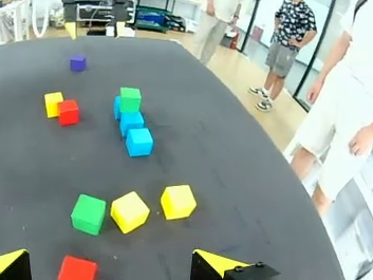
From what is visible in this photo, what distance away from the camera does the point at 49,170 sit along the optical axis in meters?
0.25

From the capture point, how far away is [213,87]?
60.0cm

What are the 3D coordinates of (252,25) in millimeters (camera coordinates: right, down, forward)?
(1554, -2423, 4217)

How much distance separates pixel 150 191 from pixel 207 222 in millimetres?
86

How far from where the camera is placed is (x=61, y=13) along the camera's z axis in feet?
9.47

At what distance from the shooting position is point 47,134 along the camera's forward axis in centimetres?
29.8

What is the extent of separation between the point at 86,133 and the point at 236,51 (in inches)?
172.54

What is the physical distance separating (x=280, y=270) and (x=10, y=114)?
0.51 metres

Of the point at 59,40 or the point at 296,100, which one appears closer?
the point at 59,40

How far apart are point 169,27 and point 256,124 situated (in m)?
4.04

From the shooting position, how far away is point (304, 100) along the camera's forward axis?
3.27m

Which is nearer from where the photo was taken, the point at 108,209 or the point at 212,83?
the point at 108,209

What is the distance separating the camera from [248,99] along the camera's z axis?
2521 millimetres

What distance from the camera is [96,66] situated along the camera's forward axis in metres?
0.51

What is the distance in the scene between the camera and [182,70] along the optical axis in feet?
2.06

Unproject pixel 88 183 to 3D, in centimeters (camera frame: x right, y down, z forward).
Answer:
(-12.4, 5.4, 26.0)

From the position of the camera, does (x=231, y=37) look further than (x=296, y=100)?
Yes

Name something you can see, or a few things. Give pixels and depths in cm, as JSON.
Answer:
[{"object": "red cube", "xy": [77, 274], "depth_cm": 15.1}]
